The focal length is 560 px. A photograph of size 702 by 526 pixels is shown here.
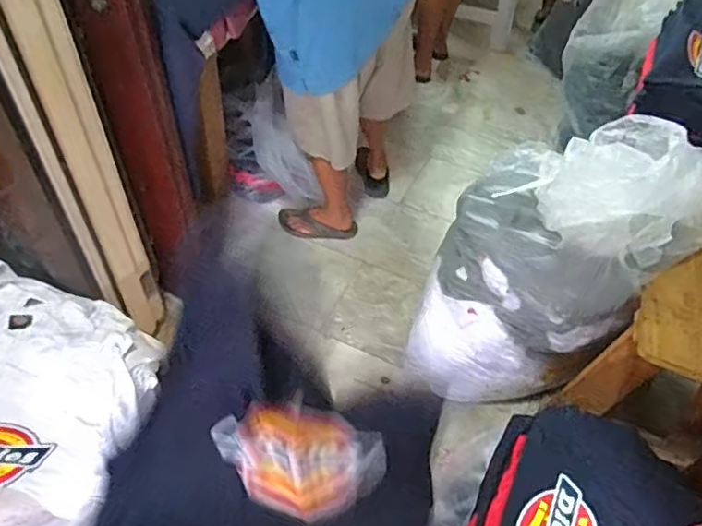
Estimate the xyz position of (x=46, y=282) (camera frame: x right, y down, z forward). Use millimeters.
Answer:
(-664, 45, 1238)

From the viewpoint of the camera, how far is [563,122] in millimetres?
2009

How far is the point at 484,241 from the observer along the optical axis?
1260 millimetres

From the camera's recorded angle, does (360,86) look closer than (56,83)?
No

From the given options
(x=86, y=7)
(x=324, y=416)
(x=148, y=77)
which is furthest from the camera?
(x=148, y=77)

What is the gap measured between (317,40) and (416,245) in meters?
0.700

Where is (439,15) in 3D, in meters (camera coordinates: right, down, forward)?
(0.369, -1.030, 2.382)

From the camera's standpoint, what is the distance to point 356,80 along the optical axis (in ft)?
4.573

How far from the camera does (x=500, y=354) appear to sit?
4.206ft

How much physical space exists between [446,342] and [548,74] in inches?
61.30

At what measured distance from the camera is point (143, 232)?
1285 millimetres

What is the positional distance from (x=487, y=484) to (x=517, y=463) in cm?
7.1

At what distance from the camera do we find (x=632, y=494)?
966 millimetres

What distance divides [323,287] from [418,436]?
3.534 ft

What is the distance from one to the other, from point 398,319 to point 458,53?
1457 millimetres

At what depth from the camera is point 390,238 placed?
178.0 cm

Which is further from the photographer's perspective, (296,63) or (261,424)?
(296,63)

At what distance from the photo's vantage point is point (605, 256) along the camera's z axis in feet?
3.323

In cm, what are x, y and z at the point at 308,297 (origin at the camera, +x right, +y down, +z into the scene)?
(-12.8, 10.5, 168.5)

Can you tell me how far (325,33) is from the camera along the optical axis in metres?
1.280

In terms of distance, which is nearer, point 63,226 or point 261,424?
point 261,424

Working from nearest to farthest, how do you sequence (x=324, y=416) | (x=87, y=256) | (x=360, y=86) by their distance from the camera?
(x=324, y=416)
(x=87, y=256)
(x=360, y=86)

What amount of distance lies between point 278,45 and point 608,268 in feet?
2.768
